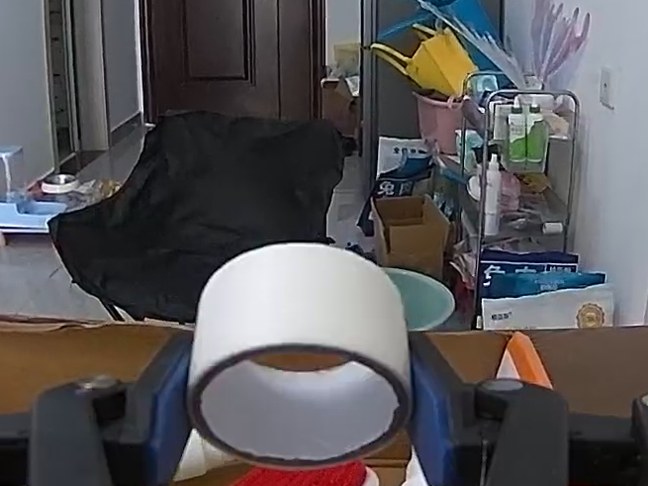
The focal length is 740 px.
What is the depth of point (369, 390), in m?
0.14
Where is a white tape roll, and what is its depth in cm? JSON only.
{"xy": [323, 301], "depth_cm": 12.0}
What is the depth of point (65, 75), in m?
3.52
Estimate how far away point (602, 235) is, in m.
1.61
